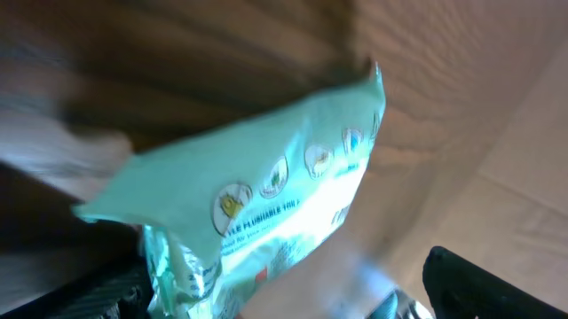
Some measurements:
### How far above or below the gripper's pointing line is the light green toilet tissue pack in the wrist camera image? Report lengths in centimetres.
up by 2.7

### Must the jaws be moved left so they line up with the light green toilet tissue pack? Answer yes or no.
Yes

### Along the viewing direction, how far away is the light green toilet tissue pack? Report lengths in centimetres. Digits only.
8.2

